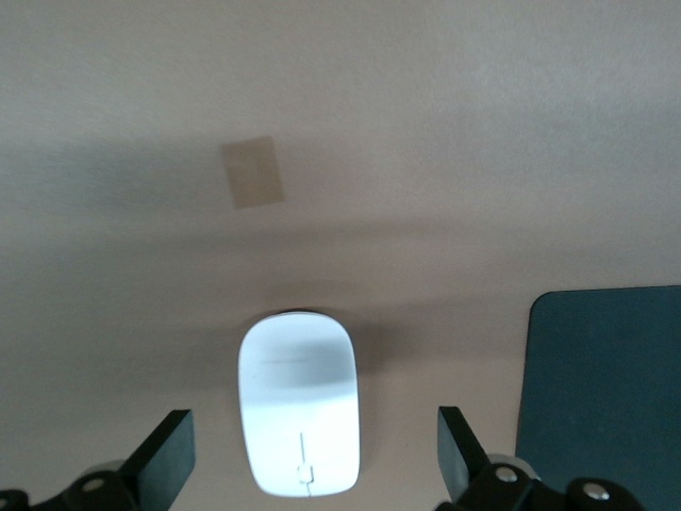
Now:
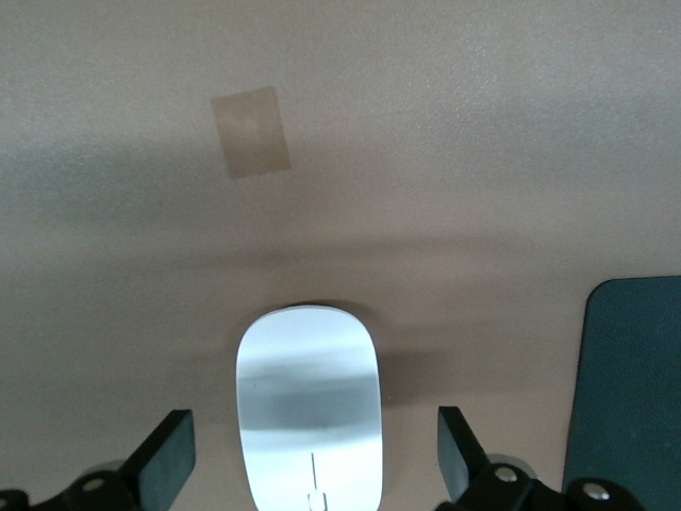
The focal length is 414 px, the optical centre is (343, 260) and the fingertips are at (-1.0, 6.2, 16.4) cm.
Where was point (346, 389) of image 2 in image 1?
[330, 381]
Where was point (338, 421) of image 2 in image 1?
[324, 409]
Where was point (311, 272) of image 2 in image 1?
[301, 283]
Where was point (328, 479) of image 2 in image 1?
[315, 454]
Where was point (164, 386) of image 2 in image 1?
[169, 367]
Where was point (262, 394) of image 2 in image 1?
[260, 384]
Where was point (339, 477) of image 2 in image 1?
[325, 452]
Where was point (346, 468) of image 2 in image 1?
[329, 446]
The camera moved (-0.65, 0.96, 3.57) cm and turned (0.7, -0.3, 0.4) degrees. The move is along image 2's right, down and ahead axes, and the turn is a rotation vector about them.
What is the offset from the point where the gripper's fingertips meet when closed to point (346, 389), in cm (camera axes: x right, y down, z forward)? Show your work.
In image 1: (330, 381)
Lens distortion: small
Without the rotation = (330, 381) rotated by (-0.7, 0.3, -0.4) degrees = (333, 387)
Shift in x = 333 - 346 = -13 px
Pixels from centre = 333 - 343 = -10 px
Depth = (focal length · move right - pixels from centre · move ahead) / shift = (414 · (-0.65) - (-10) · 3.57) / (-13) = (-269.1 - (-35.7)) / (-13) = -233.4 / (-13) = 18.0 cm
Right of the camera = (x - centre x) · depth / focal length = (346 - 343) · 18.0 / 414 = 0.1 cm
Down from the camera = (y - centre y) · depth / focal length = (389 - 260) · 18.0 / 414 = 5.6 cm
From the fingertips = (right, down, depth) - fingertips = (0.1, 5.6, 18.0) - (-1.0, 6.2, 16.4) = (1.1, -0.6, 1.6) cm
Between the fingers? no
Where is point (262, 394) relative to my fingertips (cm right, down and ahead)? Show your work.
In image 1: (260, 384)
Lens distortion: small
Without the rotation = (260, 384) rotated by (-0.7, 0.3, -0.4) degrees = (263, 390)
Shift in y = 390 - 394 = -4 px, too small to triangulate
Depth by eye ≈ 16.8 cm
Right of the camera = (x - centre x) · depth / focal length = (262 - 343) · 16.8 / 414 = -3.3 cm
Down from the camera = (y - centre y) · depth / focal length = (394 - 260) · 16.8 / 414 = 5.4 cm
From the fingertips = (right, down, depth) - fingertips = (-3.3, 5.4, 16.8) - (-1.0, 6.2, 16.4) = (-2.3, -0.8, 0.4) cm
Between the fingers? maybe
